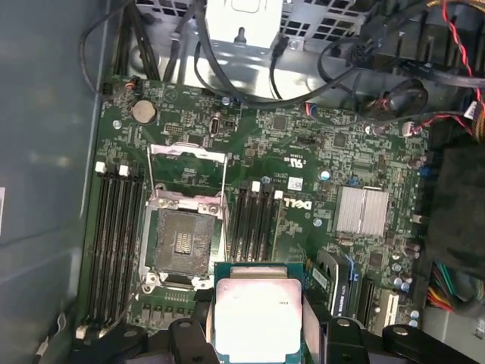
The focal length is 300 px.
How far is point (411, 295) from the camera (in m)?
0.282
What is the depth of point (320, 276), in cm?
23.9
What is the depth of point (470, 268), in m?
0.214
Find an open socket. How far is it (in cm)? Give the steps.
Pixel: (183, 239)
Edges: (145, 216), (227, 221)
Size in pixels = sqrt((227 - 145)^2 + (221 - 216)^2) = 82 px
Physical size: about 7.7 cm
Depth = focal length * physical size / size in pixels = 300 * 7.7 / 82 = 28.2 cm
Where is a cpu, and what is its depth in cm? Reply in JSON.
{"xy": [258, 319], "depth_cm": 14.2}
